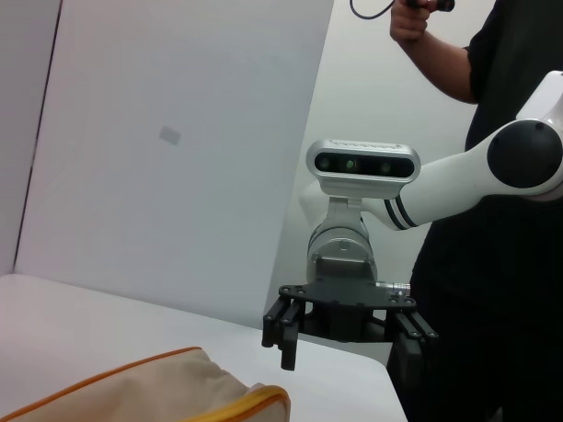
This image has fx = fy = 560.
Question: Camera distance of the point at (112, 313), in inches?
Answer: 30.7

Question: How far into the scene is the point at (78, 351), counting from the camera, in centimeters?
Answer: 63.4

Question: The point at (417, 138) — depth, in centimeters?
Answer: 177.7

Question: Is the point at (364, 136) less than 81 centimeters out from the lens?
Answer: No.

